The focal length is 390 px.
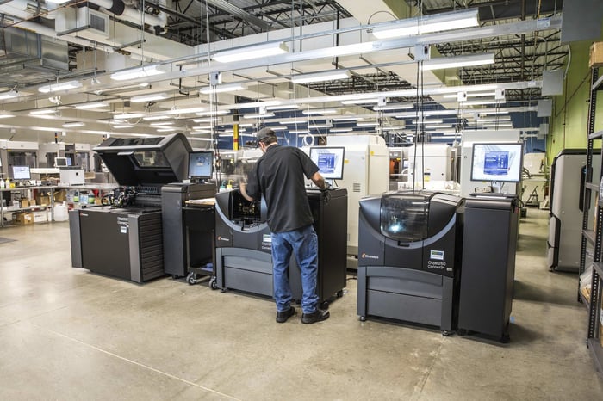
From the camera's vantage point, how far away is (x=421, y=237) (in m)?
2.94

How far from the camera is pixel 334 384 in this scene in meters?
2.33

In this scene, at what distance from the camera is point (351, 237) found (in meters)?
4.78

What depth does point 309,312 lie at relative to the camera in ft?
10.6

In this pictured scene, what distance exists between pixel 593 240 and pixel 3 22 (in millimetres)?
7277

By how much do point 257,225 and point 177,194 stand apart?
1.13m

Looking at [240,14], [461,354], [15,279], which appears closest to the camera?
[461,354]

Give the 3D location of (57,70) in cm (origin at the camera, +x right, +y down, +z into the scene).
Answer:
(-434, -232, 691)

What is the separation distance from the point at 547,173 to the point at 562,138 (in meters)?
1.98

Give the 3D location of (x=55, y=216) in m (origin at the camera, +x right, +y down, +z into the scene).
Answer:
(-5.75, 0.37, 9.08)

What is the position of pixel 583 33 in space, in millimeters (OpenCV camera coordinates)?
(2534, -1497, 3490)

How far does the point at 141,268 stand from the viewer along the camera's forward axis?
418 centimetres

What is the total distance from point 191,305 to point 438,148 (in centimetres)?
468

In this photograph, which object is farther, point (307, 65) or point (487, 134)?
point (307, 65)

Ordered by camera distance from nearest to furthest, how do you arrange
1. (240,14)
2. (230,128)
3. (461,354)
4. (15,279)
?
(461,354)
(15,279)
(240,14)
(230,128)

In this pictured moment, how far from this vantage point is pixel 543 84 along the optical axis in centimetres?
662

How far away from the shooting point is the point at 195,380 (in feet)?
7.77

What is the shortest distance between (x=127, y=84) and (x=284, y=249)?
5539 mm

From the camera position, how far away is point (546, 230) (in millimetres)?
8008

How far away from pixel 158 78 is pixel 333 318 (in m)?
4.92

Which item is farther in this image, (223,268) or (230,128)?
(230,128)

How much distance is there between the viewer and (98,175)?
35.3 feet

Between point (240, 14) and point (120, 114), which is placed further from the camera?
point (120, 114)
